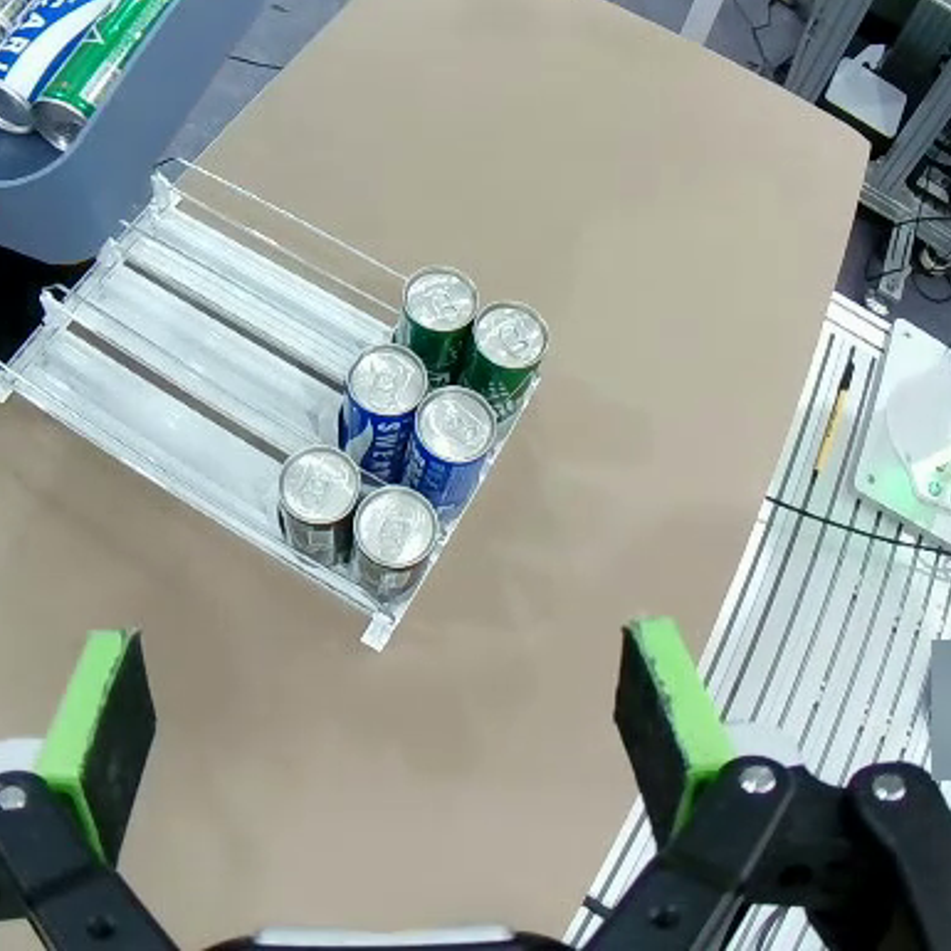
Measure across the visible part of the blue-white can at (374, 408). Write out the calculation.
Actual span ≈ 4.5 cm
Endpoints: (343, 399), (412, 419)
Apparent span = √((412 - 343)² + (419 - 399)²) = 72 px
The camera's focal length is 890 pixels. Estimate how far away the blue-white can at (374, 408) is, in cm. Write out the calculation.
Distance from the camera = focal length × actual span / apparent span = 890 × 4.5 / 72 = 55.6 cm
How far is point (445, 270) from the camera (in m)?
0.606
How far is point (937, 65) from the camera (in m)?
1.897
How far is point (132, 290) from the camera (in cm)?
73.6
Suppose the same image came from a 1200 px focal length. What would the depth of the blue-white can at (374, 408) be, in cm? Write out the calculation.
Distance from the camera = focal length × actual span / apparent span = 1200 × 4.5 / 72 = 75.0 cm
